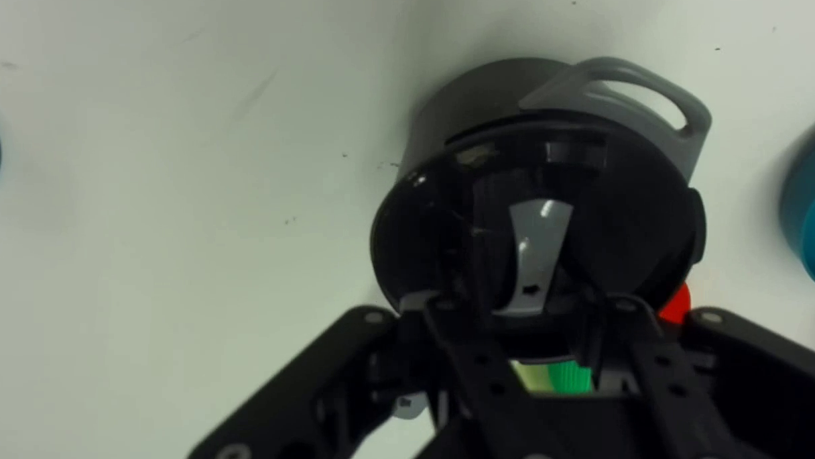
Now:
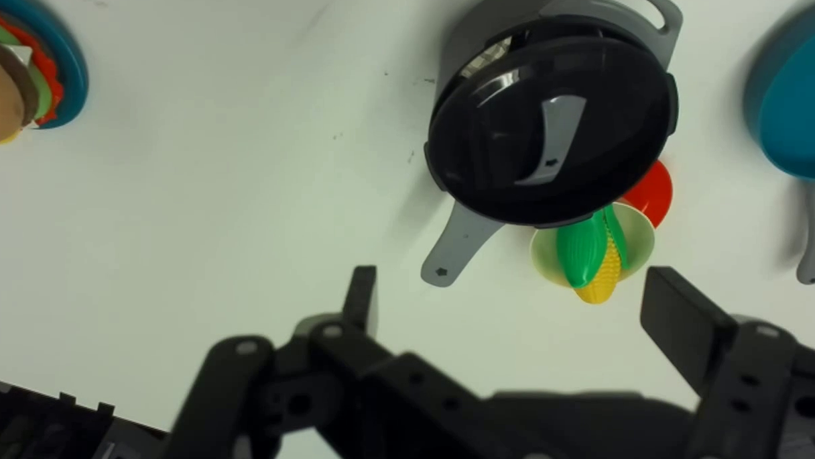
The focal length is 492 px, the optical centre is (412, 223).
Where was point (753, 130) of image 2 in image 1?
[793, 242]
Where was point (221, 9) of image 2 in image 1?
[149, 75]
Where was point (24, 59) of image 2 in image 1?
out of view
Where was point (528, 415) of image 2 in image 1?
on the gripper
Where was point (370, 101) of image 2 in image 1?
[327, 185]
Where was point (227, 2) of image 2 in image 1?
[156, 67]
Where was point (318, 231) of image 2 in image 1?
[269, 325]
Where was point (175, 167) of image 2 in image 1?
[102, 248]
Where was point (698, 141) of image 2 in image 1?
[723, 249]
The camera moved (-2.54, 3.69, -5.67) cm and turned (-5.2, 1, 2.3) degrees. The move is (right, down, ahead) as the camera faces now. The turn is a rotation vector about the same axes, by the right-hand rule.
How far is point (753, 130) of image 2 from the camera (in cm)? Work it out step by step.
In image 1: (793, 242)
Lens distortion: small
Without the rotation = (793, 242) rotated by (5.2, -1, -2.3) degrees = (780, 182)
Shift in y = 182 − 130 = 52 px
Pixels from centre = 182 − 223 = -41 px
Depth = (focal length × move down − pixels from centre × move ahead) / shift = (492 × 3.69 − (-41) × (-5.67)) / 52 = (1815.48 − 232.47) / 52 = 1583.01 / 52 = 30.4 cm
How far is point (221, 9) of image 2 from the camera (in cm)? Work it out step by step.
In image 1: (149, 75)
Lens distortion: small
Without the rotation = (149, 75) rotated by (5.2, -1, -2.3) degrees = (122, 35)
Shift in x = 122 − 221 = -99 px
Pixels from centre = 122 − 412 = -290 px
Depth = (focal length × move right − pixels from centre × move ahead) / shift = (492 × (-2.54) − (-290) × (-5.67)) / (-99) = (-1249.68 − 1644.3) / (-99) = -2893.98 / (-99) = 29.2 cm
